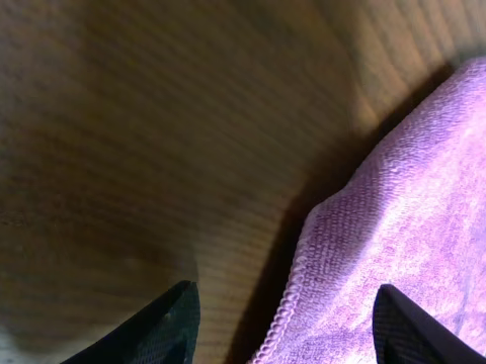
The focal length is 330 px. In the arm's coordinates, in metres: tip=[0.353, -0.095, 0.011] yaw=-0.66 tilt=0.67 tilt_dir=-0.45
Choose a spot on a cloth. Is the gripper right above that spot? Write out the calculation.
Cloth: at (437, 223)
Where the gripper would land: (240, 264)
Error right in the image ≈ 0.120 m
Error up in the image ≈ -0.017 m, after correcting for the viewing angle (in raw pixels, the point is above the landing spot)
Image right, in the arm's axes = (cos(yaw), sin(yaw)) = (cos(-0.66), sin(-0.66)) = (0.790, -0.613)
Image up, in the arm's axes = (-sin(yaw), cos(yaw)) = (0.613, 0.790)
Move = error right * image right + error up * image up = 0.120 * (0.790, -0.613) + (-0.017) * (0.613, 0.790) = (0.084, -0.087) m
New position = tip + move = (0.353, -0.095) + (0.084, -0.087) = (0.437, -0.182) m
Length of the move = sqrt(0.084^2 + (-0.087)^2) = 0.121 m
Lined up (within 0.02 m)? 0.121 >= 0.02, so no
